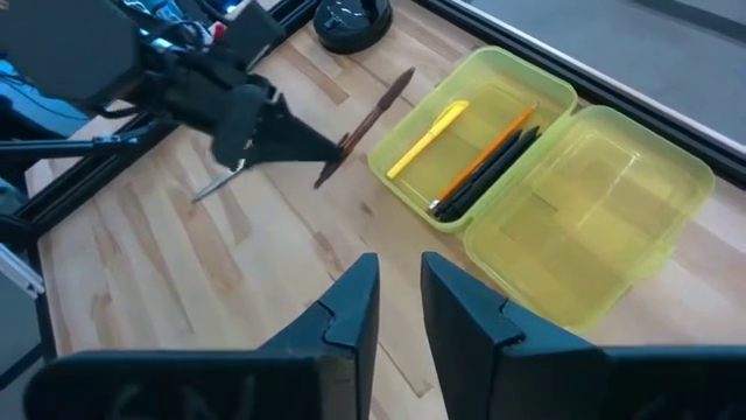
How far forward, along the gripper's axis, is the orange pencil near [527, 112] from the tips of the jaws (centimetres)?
35.9 cm
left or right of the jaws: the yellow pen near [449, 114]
right
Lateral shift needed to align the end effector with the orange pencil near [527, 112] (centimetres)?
17.2 cm to the right
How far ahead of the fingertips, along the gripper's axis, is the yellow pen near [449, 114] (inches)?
15.2 in
